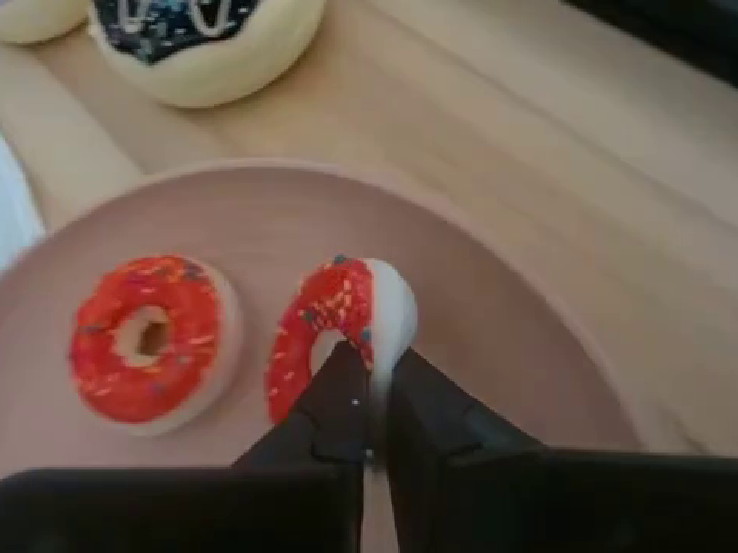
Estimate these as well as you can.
What is the depth value of point [523, 332]?
The camera is 12 cm from point [523, 332].
In terms of depth, which comes first from the camera: point [678, 363] or point [254, 263]?
point [678, 363]
Let me know the depth of point [668, 251].
Depth: 13 cm.
Depth reading at point [100, 340]?
13 cm.
depth from camera for point [378, 446]
The camera is 9 cm from point [378, 446].
